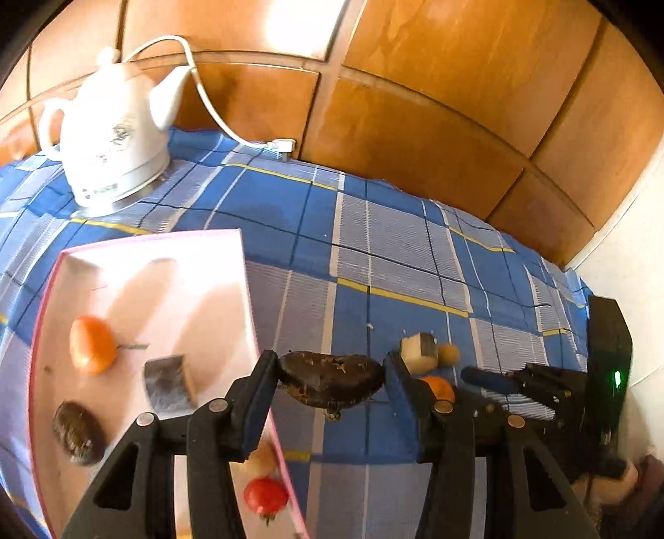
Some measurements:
The distance between the lens and the grey-and-tan wedge near column 170, row 384 is 110 mm.
Looking at the pink tray near column 157, row 244 and the dark brown fruit near column 331, row 384, what sits nearer the lens is the dark brown fruit.
Measured from the camera, the blue checked cloth near column 415, row 257 is 302 mm away.
The depth of the spot at pixel column 397, row 311 minus the depth of the spot at pixel column 147, row 308 comes out to 79 mm.
From the blue checked cloth near column 415, row 257 to the spot at pixel column 304, row 81 it is 296 mm.
The distance from the camera to the spot at pixel column 210, row 106 is 241 mm.
From the look of it, the spot at pixel column 304, row 81 is 297 mm from the camera.
Of the two, the spot at pixel column 515, row 111 and the spot at pixel column 143, row 416, the farther is the spot at pixel column 515, row 111.
